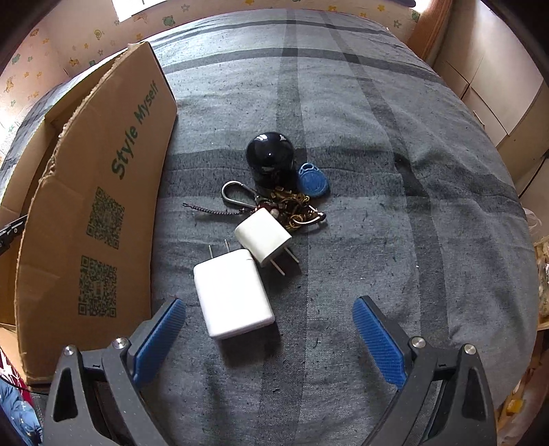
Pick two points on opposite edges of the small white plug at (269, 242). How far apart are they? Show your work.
Actual span ≈ 2.7 cm
Edge pixels: (254, 257), (285, 229)
Span in pixels = √((285 - 254)² + (257 - 229)²) = 42 px
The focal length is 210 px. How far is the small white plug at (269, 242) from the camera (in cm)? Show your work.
Distance = focal length · actual span / span in pixels = 210 · 2.7 / 42 = 13.5 cm
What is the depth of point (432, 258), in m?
0.133
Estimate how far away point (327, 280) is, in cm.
14.0
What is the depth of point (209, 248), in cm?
15.5
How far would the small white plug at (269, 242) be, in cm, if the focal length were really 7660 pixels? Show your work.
Distance = focal length · actual span / span in pixels = 7660 · 2.7 / 42 = 492.4 cm
